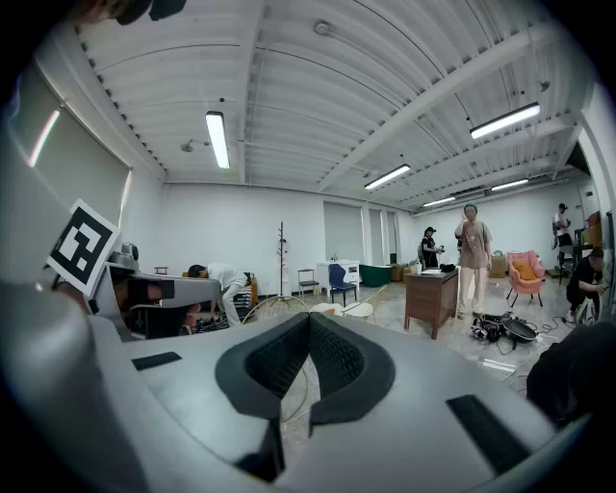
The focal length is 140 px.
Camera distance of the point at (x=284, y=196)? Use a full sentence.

Looking through the camera, the point at (x=284, y=196) is about 3.79 m away.

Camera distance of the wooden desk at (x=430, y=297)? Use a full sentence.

Looking through the camera, the wooden desk at (x=430, y=297) is about 1.35 m away.

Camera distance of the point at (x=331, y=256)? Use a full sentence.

Looking through the camera, the point at (x=331, y=256) is about 4.21 m away.

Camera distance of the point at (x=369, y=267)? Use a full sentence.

Looking through the camera, the point at (x=369, y=267) is about 3.87 m away.

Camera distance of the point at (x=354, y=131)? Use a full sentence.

Looking through the camera, the point at (x=354, y=131) is about 1.96 m away.

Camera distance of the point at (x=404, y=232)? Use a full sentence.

Looking through the camera, the point at (x=404, y=232) is about 5.10 m away.

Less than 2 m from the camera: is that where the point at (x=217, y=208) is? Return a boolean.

False

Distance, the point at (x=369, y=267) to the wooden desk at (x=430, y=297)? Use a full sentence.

Taking depth into account, the point at (x=369, y=267) and the wooden desk at (x=430, y=297) are 2.54 m apart.

